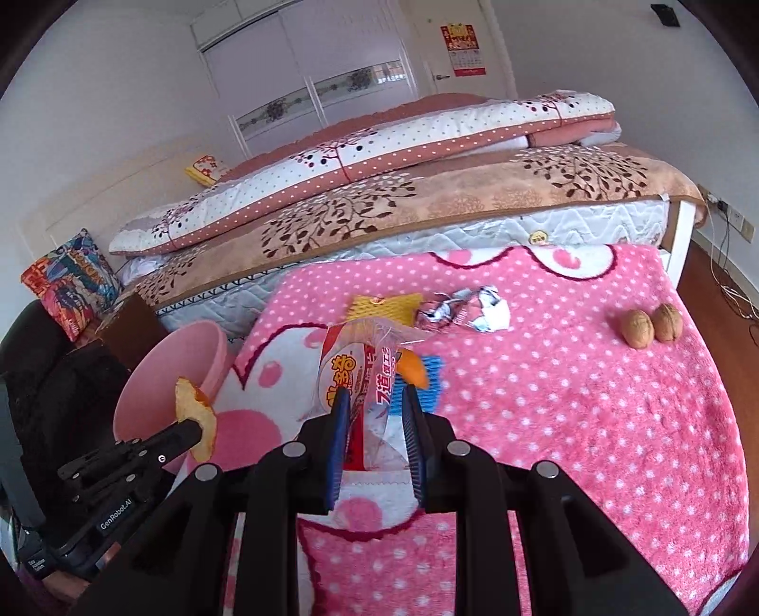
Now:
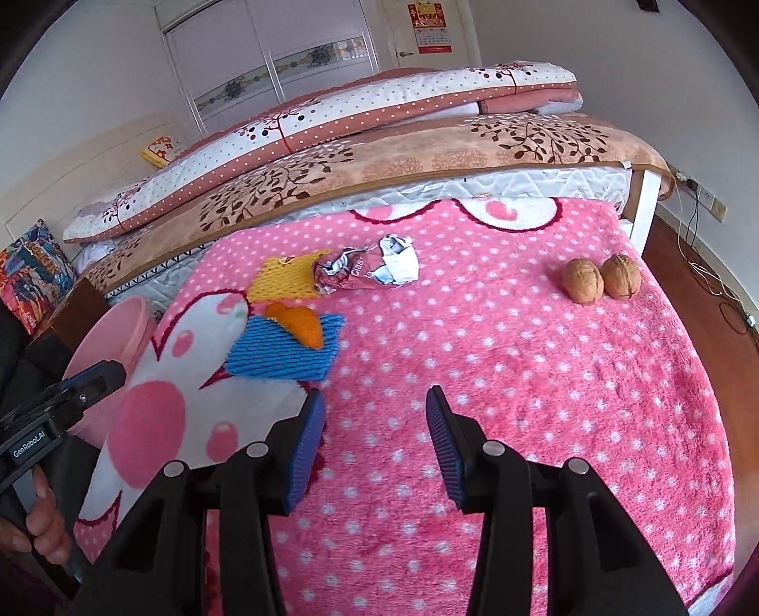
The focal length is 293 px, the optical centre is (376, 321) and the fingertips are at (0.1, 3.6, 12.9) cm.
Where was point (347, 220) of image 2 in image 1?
[429, 262]
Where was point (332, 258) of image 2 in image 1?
[433, 306]
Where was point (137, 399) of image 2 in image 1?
[224, 426]
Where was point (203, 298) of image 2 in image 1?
[288, 330]
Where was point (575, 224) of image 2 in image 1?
[628, 271]
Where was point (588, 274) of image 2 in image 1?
[642, 324]
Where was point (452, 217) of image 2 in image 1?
[525, 265]
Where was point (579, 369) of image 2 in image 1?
[634, 404]
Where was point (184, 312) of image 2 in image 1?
[268, 343]
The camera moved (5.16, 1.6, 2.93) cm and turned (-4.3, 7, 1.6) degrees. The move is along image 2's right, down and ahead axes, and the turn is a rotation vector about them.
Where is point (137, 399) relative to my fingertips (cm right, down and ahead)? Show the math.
Match in image 1: (224, 426)
Lens distortion: too large to triangulate
Depth by eye ≈ 20.6 cm
Right of the camera ≈ -23.3 cm
Down from the camera ≈ 7.5 cm
From the fingertips = (right, down, depth) - fingertips = (-23.3, 7.5, 20.6) - (0.1, 3.6, 12.9) = (-23.4, 3.9, 7.7) cm
Between the fingers? no
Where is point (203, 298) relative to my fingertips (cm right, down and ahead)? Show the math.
Match in image 1: (288, 330)
Lens distortion: too large to triangulate
Depth by eye ≈ 29.0 cm
Right of the camera ≈ -19.6 cm
Down from the camera ≈ -2.7 cm
From the fingertips = (right, down, depth) - fingertips = (-19.6, -2.7, 29.0) - (0.1, 3.6, 12.9) = (-19.7, -6.3, 16.1) cm
Between the fingers? no
